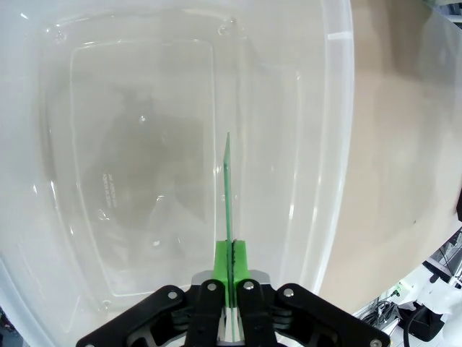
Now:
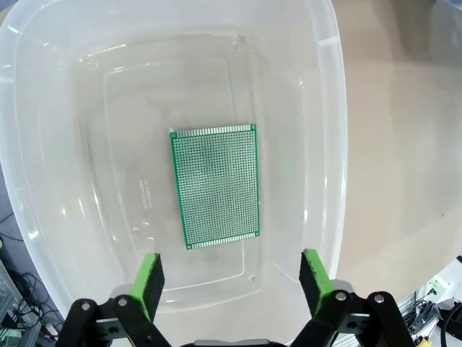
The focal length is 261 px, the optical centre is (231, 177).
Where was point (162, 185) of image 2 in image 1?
[128, 180]
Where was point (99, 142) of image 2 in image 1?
[60, 128]
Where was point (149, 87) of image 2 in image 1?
[122, 66]
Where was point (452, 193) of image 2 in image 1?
[426, 201]
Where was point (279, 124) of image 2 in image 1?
[262, 120]
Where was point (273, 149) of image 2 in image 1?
[254, 146]
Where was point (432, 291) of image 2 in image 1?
[395, 293]
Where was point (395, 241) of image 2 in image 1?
[367, 247]
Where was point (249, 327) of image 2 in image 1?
hidden
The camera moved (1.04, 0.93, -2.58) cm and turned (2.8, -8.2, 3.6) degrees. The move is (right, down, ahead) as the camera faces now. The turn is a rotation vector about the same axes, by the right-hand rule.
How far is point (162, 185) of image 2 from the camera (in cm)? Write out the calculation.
Same point in image 1: (128, 180)
Lens distortion: too large to triangulate
Estimated depth ≈ 23.7 cm
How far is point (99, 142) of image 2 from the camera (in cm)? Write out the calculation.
Same point in image 1: (60, 128)
Lens distortion: too large to triangulate
Estimated depth ≈ 21.1 cm
